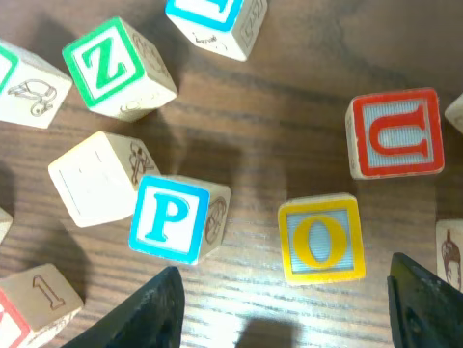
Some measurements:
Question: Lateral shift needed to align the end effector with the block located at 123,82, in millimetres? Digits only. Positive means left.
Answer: 62

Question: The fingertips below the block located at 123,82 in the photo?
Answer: yes

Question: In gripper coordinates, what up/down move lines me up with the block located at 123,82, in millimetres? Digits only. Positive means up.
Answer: 52

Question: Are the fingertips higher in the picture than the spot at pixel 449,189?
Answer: no

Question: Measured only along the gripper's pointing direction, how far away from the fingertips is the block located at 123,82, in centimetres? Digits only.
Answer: 5.8

